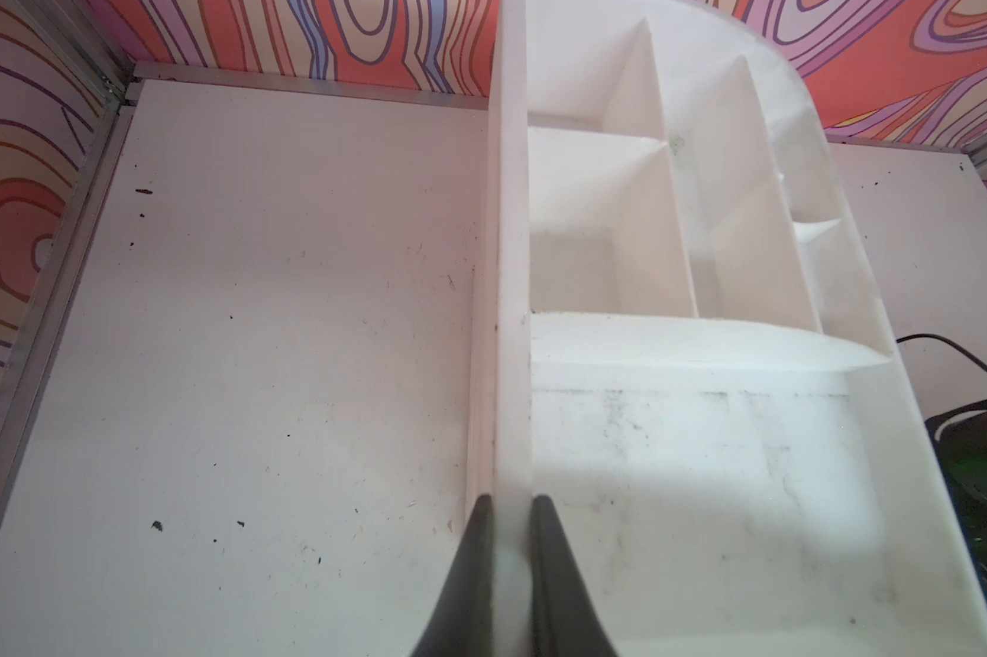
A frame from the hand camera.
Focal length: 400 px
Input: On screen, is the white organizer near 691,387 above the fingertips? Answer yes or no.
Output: Yes
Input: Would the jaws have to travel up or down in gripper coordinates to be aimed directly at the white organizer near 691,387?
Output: Down
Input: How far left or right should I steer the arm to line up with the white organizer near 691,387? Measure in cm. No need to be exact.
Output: 8 cm right
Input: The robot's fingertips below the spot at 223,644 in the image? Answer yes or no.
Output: No
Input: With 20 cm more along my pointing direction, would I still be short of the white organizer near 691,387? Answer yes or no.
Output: No
